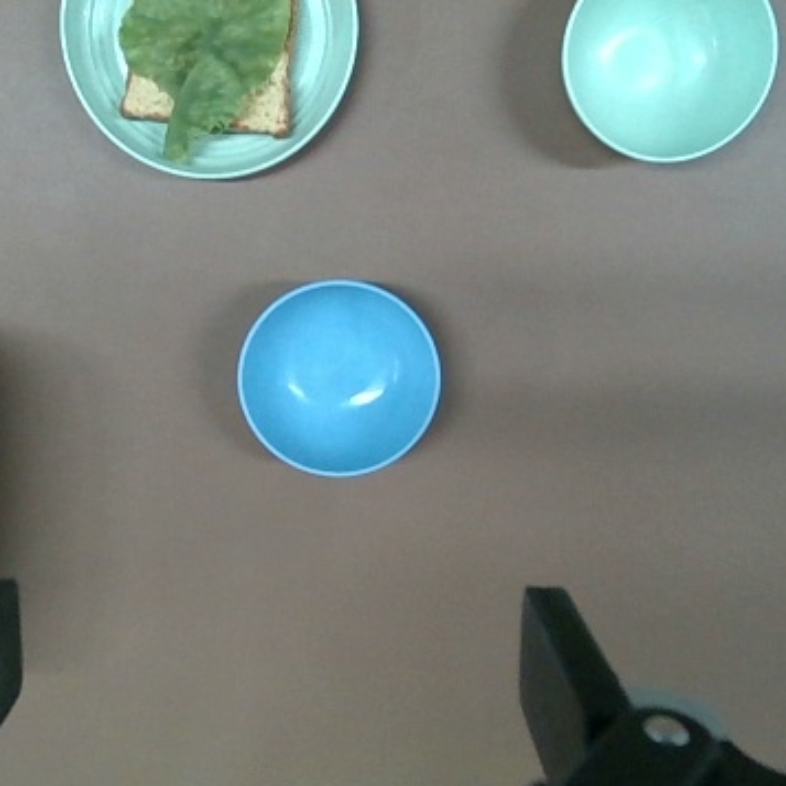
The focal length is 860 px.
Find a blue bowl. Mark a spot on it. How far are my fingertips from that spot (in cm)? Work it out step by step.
Where the fingertips would meet: at (272, 633), depth ≈ 16.4 cm
Blue bowl: at (340, 379), depth ≈ 62.1 cm
Forward = object depth − fingertip depth = 62.1 − 16.4 = 45.7 cm
Right of the fingertips ≈ 2.0 cm
Down from the fingertips ≈ -1.2 cm
Straight-line distance = √(forward² + right² + down²) = √(45.7² + 2.0² + (-1.2)²) = 45.8 cm
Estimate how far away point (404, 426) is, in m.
0.59
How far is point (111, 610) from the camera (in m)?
0.66
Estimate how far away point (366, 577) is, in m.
0.65
